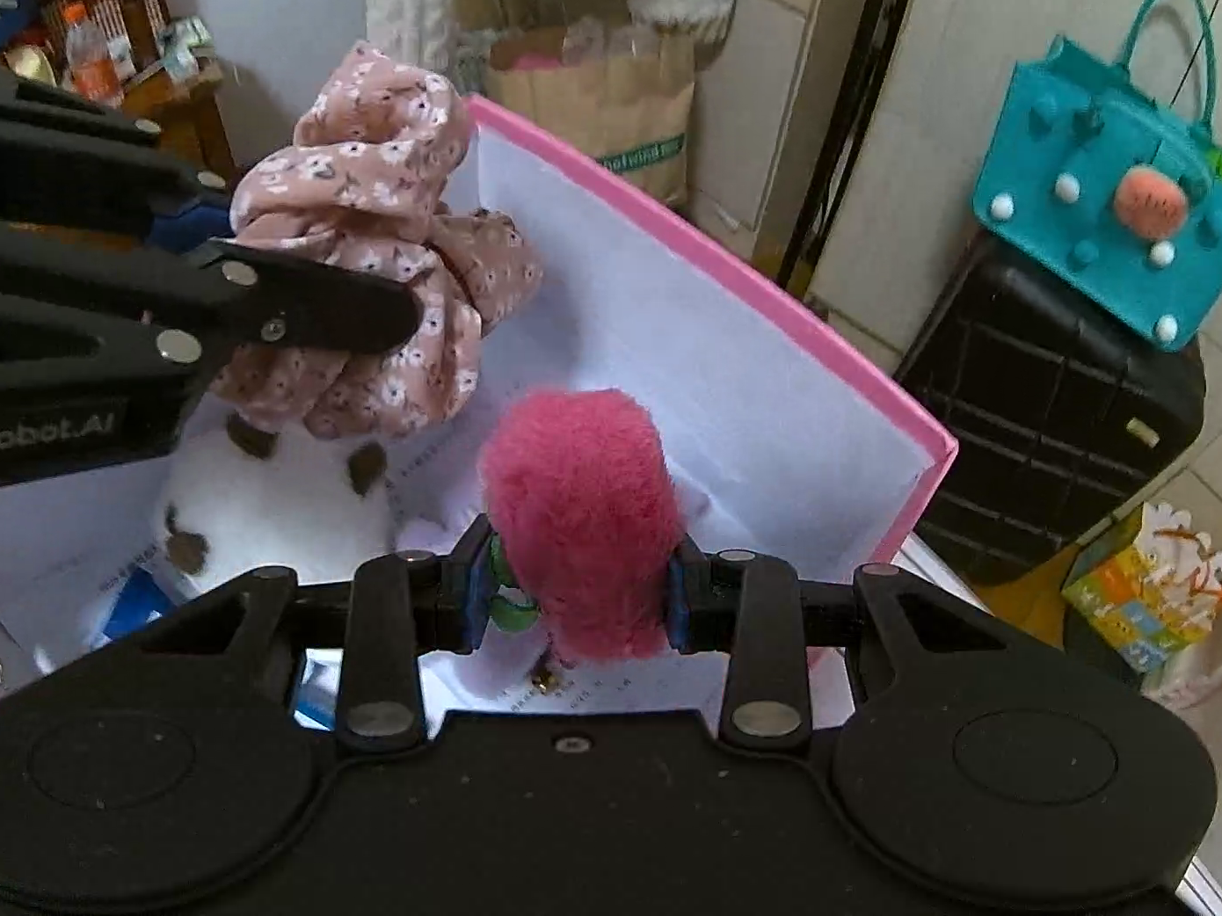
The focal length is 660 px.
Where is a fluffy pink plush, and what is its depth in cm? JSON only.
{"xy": [578, 489], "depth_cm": 11.3}
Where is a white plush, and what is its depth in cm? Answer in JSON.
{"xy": [290, 509], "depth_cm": 17.9}
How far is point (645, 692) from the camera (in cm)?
21.1
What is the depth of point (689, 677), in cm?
21.4
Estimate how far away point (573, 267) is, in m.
0.241
